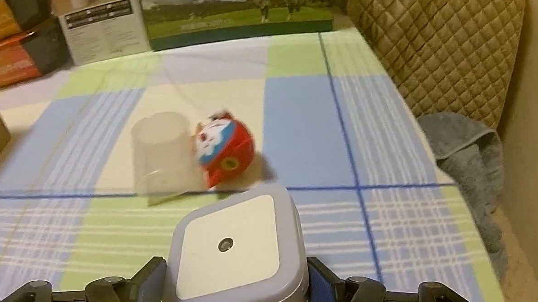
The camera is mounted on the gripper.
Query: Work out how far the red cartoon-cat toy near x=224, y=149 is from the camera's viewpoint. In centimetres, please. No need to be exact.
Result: 24 centimetres
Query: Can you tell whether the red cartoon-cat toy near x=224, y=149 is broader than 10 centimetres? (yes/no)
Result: no
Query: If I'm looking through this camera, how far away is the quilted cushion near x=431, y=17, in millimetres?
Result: 493 millimetres
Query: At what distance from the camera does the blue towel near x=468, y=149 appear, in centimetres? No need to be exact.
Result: 55 centimetres
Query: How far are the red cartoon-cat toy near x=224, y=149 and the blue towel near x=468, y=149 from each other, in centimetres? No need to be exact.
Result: 56 centimetres
